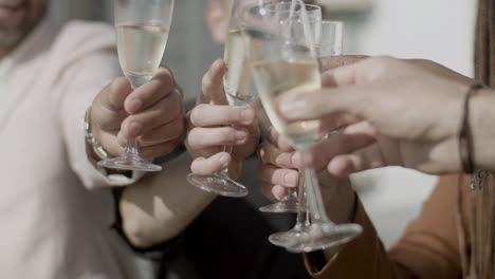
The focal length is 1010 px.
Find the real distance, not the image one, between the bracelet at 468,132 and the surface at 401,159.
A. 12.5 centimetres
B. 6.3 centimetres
B
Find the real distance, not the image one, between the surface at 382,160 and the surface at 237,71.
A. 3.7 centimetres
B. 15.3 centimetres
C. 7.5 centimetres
B
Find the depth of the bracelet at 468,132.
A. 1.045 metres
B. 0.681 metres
B
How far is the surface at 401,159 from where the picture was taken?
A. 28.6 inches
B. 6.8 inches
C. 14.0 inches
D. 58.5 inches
A
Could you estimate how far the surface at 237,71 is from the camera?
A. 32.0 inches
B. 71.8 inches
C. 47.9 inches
A
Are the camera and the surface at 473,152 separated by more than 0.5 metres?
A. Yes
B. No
A
